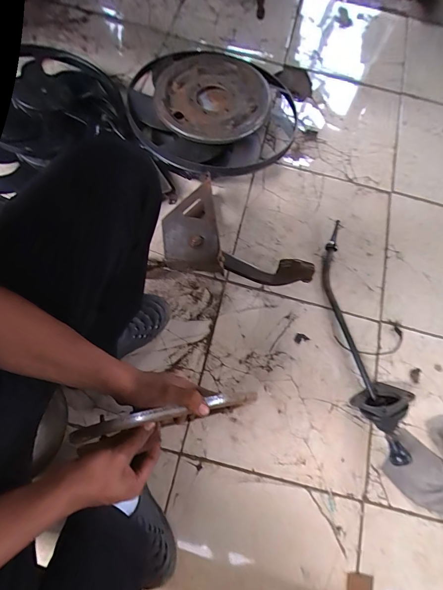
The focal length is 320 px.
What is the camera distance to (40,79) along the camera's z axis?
28.57 inches

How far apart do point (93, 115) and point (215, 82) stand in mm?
302

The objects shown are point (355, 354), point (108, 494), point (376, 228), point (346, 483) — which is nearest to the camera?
point (108, 494)

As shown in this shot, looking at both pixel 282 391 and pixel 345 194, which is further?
pixel 345 194

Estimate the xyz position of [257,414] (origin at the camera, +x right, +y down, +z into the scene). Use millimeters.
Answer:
(81, 265, 705)

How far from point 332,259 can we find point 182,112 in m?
0.515

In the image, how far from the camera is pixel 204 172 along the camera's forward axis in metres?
0.755

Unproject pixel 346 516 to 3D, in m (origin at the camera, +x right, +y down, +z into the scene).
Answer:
(0.257, 0.456, 0.656)

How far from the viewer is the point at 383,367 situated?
2.455 feet

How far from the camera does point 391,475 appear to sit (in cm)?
68.1

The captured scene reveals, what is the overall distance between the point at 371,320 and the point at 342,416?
23.9 centimetres

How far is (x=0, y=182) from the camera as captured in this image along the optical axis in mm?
676

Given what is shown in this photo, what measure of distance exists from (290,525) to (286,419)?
7.92 inches

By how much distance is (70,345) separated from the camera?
1.293ft

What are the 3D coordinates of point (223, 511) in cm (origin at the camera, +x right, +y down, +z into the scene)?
(0.5, 44.3, 65.0)

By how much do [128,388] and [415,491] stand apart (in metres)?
0.661

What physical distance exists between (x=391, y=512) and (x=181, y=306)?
2.048 feet

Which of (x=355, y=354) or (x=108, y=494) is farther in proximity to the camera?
(x=355, y=354)

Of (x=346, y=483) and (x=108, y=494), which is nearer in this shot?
(x=108, y=494)

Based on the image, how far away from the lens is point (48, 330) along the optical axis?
1.269 ft

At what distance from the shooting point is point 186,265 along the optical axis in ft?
2.404

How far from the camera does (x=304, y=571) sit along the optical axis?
622 mm

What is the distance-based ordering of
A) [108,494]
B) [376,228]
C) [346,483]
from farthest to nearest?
1. [376,228]
2. [346,483]
3. [108,494]
